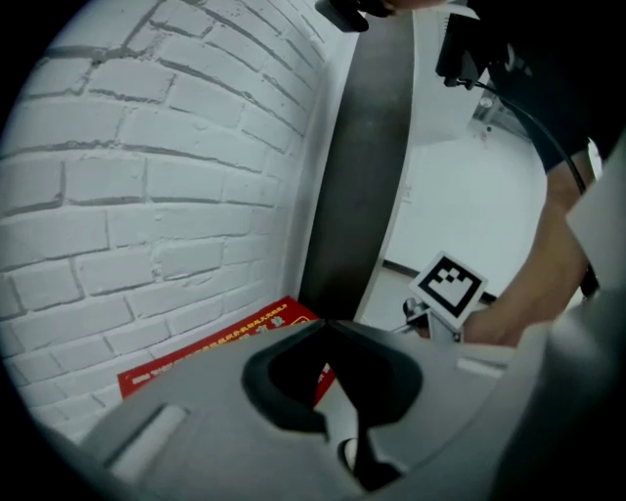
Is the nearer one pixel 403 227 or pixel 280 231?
pixel 280 231

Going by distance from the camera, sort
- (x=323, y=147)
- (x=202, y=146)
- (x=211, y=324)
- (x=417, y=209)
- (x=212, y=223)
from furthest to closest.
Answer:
(x=417, y=209), (x=323, y=147), (x=211, y=324), (x=212, y=223), (x=202, y=146)

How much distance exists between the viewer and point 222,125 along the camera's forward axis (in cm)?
16.8

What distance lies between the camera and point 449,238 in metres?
2.16

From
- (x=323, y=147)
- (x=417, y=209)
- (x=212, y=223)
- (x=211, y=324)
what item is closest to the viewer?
(x=212, y=223)

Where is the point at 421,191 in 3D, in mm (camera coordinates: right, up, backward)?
(2170, 1184, -2543)

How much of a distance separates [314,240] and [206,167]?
308mm

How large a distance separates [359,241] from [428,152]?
3.72 m

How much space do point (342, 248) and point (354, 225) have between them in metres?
0.07

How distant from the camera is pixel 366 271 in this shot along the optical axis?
1.182 feet

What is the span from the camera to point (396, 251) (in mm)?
2669

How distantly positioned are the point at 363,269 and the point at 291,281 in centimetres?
21.9

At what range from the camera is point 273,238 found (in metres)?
0.35

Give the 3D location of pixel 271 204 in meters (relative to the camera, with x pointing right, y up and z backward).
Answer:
(-0.098, 0.100, -0.315)

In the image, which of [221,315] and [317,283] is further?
[317,283]

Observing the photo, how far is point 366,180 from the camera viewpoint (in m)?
0.33

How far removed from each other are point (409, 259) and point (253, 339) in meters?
3.05

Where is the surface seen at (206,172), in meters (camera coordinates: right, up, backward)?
(-0.166, 0.117, -0.182)

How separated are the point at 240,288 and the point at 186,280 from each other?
125mm

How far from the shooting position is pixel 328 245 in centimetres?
40.2

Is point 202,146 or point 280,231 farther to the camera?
point 280,231

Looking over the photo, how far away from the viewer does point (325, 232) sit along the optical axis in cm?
40.1

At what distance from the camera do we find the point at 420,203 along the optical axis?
2542mm
